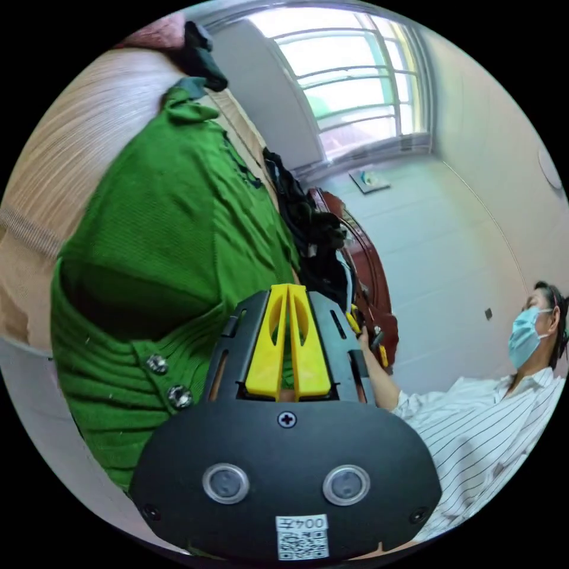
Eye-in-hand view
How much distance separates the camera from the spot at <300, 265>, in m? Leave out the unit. 1.03
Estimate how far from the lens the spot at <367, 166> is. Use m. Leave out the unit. 2.46
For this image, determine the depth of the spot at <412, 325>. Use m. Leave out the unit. 1.64
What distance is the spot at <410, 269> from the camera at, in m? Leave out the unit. 1.81
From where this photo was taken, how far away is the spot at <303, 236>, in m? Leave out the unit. 0.99
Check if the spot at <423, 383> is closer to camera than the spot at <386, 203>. Yes.
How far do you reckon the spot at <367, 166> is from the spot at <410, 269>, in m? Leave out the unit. 2.21
